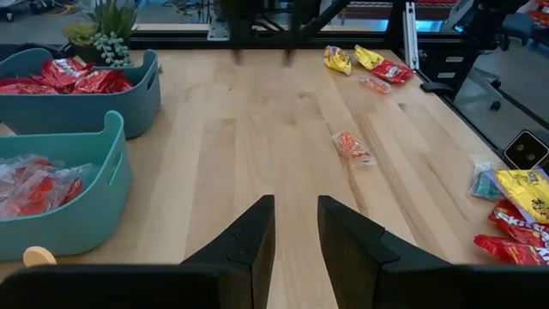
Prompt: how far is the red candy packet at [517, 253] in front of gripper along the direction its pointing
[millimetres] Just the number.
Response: 105

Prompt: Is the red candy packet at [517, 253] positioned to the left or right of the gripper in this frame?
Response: right

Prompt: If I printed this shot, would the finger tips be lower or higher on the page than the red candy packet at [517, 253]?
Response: higher

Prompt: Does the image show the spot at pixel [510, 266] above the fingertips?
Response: no

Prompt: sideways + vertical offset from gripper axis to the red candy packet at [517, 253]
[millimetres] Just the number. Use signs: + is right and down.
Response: (203, 108)

